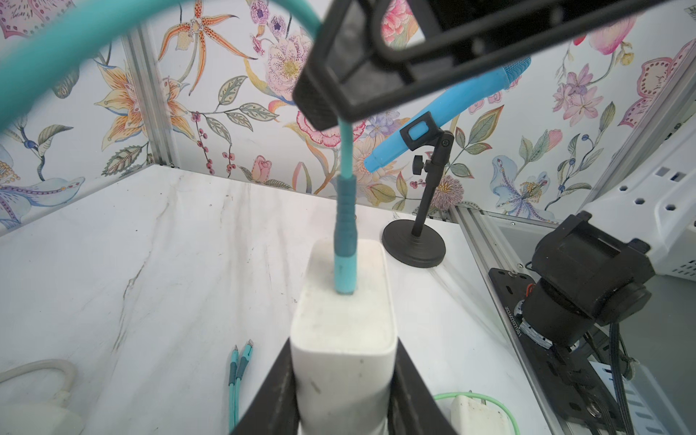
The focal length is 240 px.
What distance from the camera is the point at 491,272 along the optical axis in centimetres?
39.9

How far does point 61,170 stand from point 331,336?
0.62 m

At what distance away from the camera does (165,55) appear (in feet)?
1.73

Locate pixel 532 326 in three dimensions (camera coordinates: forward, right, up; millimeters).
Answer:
(306, 236, -135)

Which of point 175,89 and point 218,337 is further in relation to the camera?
point 175,89

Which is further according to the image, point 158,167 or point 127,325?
point 158,167

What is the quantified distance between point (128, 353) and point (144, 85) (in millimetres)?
539

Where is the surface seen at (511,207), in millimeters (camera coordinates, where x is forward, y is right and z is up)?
(586, 399, 9)

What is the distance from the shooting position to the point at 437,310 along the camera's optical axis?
13.13 inches

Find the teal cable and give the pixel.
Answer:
[345,210]

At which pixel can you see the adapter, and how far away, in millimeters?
[345, 319], 72 millimeters

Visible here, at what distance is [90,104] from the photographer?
1.509ft

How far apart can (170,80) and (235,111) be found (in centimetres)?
15.4

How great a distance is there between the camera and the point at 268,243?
399 millimetres

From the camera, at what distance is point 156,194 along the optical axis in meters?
0.47

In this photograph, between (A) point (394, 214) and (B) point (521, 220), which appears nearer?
(A) point (394, 214)

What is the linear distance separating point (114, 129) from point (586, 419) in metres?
0.85

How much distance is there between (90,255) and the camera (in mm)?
331

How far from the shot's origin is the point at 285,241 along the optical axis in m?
0.41
